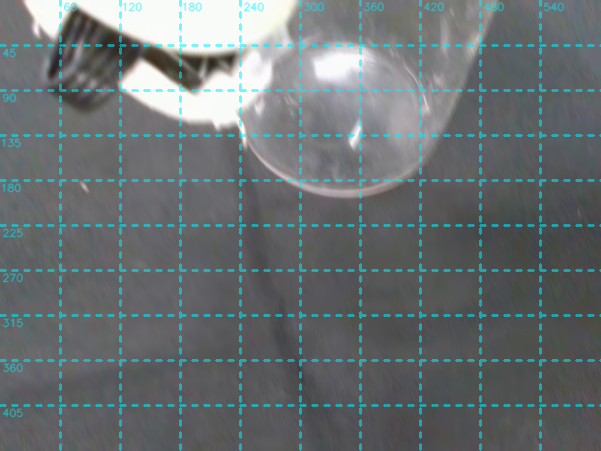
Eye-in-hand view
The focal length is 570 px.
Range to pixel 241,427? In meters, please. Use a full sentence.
Pixel 241,427 has a depth from the camera of 0.168 m.
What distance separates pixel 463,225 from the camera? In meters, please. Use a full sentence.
The camera is separated from pixel 463,225 by 0.211 m.
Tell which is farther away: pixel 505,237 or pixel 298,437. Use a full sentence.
In terms of distance to the camera, between pixel 505,237 and pixel 298,437 the larger belongs to pixel 505,237.
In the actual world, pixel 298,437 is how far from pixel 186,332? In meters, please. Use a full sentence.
The direct distance between pixel 298,437 and pixel 186,332 works out to 0.047 m.
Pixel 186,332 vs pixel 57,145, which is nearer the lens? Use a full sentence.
Depth-wise, of pixel 186,332 and pixel 57,145, the nearer is pixel 186,332.
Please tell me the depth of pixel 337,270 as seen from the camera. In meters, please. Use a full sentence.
Pixel 337,270 lies at roughly 0.197 m from the camera.
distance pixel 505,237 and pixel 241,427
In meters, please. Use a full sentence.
distance from pixel 505,237 to pixel 241,427 is roughly 0.115 m
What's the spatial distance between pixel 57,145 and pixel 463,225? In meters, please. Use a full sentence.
The actual distance between pixel 57,145 and pixel 463,225 is close to 0.151 m.
